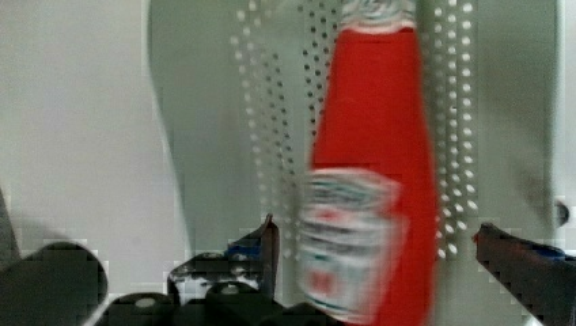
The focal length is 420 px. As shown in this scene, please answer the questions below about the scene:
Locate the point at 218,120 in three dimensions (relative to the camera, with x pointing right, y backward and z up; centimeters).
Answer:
(-4.3, -23.7, 2.2)

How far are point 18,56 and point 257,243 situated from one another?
0.196m

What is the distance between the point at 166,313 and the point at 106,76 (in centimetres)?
18.8

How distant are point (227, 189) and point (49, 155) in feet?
0.329

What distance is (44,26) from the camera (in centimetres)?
23.9

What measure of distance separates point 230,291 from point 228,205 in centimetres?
14.7

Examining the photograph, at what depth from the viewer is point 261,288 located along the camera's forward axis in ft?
0.367

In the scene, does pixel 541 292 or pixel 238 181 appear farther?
pixel 238 181

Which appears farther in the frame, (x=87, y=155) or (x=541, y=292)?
(x=87, y=155)

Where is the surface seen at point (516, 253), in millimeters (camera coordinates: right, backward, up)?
(75, -142, -32)

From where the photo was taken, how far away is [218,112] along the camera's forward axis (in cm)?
23.6

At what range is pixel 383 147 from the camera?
19.8 centimetres

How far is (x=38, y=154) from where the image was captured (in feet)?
0.770

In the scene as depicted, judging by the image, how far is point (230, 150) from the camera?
0.241 m

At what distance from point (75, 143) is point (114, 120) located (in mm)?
25

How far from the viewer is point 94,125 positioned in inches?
9.42

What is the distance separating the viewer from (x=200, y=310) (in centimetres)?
10.1

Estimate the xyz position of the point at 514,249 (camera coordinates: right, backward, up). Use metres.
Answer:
(0.075, -0.144, -0.031)

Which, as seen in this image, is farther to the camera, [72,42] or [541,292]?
[72,42]

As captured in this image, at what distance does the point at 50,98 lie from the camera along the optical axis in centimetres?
23.7

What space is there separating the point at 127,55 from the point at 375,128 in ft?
0.493
